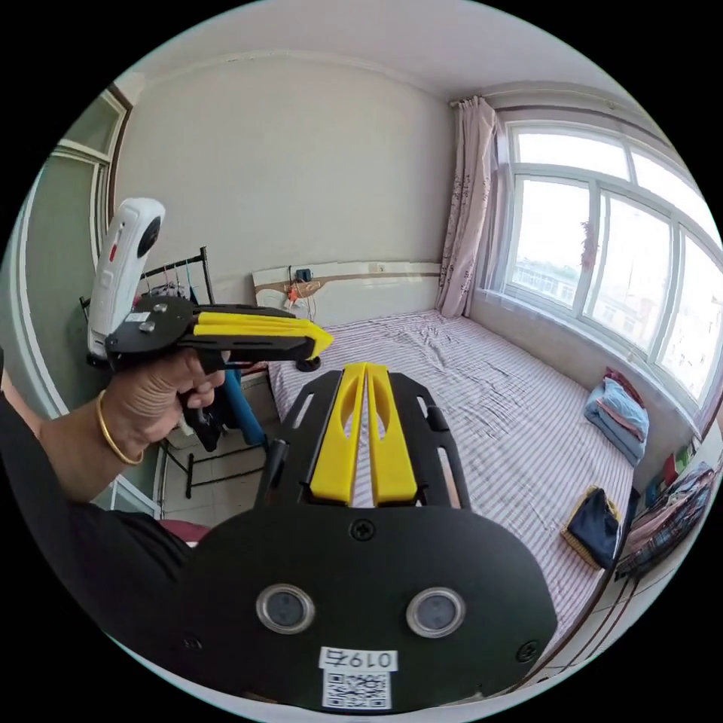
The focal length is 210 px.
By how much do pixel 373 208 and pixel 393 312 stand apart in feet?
3.152

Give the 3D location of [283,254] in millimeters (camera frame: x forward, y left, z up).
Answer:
(1405, 609, 840)

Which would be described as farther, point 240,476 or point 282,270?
point 282,270

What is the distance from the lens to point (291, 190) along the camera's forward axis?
1178 mm

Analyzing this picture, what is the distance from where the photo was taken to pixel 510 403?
104.3 centimetres

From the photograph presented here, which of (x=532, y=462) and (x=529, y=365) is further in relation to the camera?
(x=529, y=365)

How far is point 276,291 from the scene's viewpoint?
1.445m

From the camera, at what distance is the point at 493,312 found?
70.16 inches

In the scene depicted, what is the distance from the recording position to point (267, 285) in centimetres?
140.3

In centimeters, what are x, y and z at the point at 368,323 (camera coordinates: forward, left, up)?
(184.4, -4.3, 36.9)

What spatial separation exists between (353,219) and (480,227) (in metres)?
1.150

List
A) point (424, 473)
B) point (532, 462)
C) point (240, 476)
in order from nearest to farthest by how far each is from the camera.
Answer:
point (424, 473) < point (532, 462) < point (240, 476)

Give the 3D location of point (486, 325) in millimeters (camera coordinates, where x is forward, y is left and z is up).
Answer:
(1902, -1236, 398)

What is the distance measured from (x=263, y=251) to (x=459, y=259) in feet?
5.629

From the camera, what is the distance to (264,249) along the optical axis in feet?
4.342

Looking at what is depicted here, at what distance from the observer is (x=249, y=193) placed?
3.471ft

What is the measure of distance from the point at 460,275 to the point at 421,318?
0.586 meters

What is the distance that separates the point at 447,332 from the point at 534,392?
89.6 centimetres

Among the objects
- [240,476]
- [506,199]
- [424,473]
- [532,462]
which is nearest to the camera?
[424,473]

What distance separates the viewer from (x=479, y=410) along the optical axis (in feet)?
3.345

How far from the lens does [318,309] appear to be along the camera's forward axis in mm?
1629

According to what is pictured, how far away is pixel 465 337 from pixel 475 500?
139.3cm

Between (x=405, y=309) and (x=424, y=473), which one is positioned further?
(x=405, y=309)
